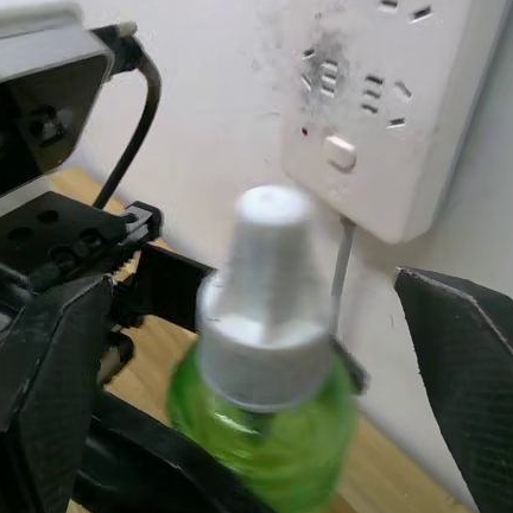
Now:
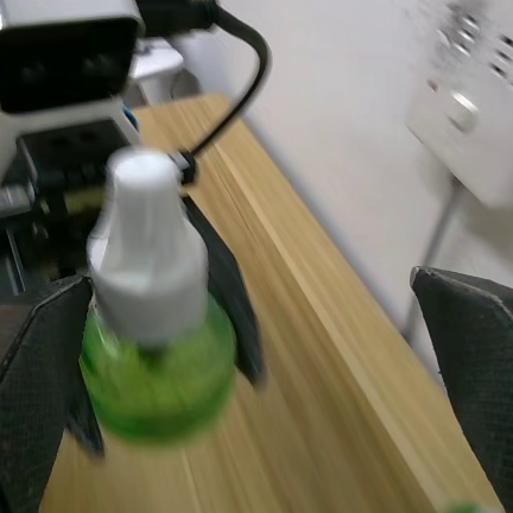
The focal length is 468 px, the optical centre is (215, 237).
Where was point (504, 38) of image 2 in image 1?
[370, 77]
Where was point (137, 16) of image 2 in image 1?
moved
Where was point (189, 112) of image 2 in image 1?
hidden
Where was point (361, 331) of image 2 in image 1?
hidden
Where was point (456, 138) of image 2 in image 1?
[341, 180]
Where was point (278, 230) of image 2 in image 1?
hidden
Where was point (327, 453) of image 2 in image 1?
out of view
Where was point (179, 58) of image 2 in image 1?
hidden
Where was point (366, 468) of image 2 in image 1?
out of view
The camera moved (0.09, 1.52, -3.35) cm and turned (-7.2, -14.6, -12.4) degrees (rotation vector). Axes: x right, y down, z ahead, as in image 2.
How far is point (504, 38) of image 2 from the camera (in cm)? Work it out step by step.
In image 1: (370, 77)
Lens distortion: too large to triangulate
Depth by eye: about 18.9 cm
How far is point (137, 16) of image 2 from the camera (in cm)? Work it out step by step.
In image 1: it moved, so can't triangulate
Depth by eye: about 13.2 cm
